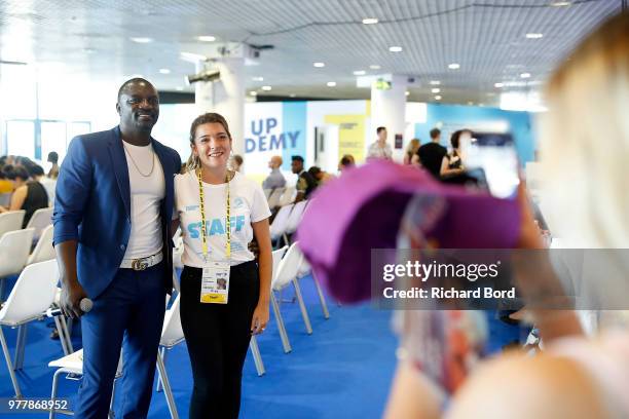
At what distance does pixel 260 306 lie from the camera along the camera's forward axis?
8.79 ft

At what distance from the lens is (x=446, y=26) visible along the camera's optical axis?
898cm

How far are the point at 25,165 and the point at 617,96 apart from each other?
7.67 meters

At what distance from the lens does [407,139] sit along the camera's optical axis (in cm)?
1717

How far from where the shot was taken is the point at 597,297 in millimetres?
701

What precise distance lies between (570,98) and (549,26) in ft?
30.9

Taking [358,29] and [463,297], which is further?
[358,29]

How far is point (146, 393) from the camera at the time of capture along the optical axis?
8.55ft

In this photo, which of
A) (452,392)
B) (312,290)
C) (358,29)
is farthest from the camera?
(358,29)

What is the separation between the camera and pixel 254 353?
4055 mm

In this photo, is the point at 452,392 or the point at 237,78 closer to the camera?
the point at 452,392

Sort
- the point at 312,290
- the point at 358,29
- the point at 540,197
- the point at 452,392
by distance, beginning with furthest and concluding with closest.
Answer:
the point at 358,29
the point at 312,290
the point at 540,197
the point at 452,392

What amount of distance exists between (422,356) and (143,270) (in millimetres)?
2116

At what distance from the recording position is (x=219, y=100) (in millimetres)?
10969

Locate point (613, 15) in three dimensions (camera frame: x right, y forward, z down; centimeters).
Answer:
(27, 56, -18)

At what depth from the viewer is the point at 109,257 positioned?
2.37m

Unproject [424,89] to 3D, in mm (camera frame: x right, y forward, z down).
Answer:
(3422, 19016, -3709)

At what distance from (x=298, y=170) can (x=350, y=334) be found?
4.58 meters

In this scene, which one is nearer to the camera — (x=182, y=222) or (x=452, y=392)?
(x=452, y=392)

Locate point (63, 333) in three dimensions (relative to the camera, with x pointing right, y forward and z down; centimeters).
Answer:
(-169, 413, 83)

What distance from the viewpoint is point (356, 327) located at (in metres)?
5.21

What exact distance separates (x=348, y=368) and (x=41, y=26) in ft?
25.7

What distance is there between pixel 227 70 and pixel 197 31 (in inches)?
55.4
